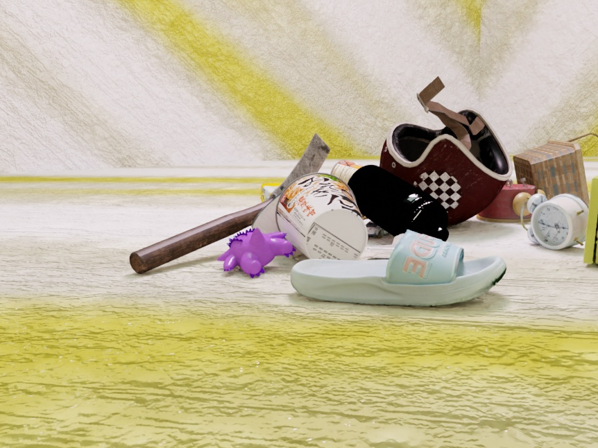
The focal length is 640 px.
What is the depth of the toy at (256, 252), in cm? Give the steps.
Edge pixels: (224, 271), (284, 232)
Real span across the line of sight ~ 9.6 cm
Apparent span = sqrt((284 - 224)**2 + (271 - 232)**2) = 72 px
Distance from the camera = focal length * real span / apparent span = 640 * 9.6 / 72 = 85.3 cm
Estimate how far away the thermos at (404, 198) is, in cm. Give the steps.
Edge pixels: (349, 179), (448, 238)
Real span across the line of sight ~ 18.5 cm
Apparent span = sqrt((448 - 349)**2 + (238 - 179)**2) = 115 px
Distance from the camera = focal length * real span / apparent span = 640 * 18.5 / 115 = 103.0 cm
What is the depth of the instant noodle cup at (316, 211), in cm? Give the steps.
Edge pixels: (276, 224), (365, 224)
Real span across the line of sight ~ 12.4 cm
Apparent span = 365 - 276 = 89 px
Distance from the camera = focal length * real span / apparent span = 640 * 12.4 / 89 = 89.2 cm
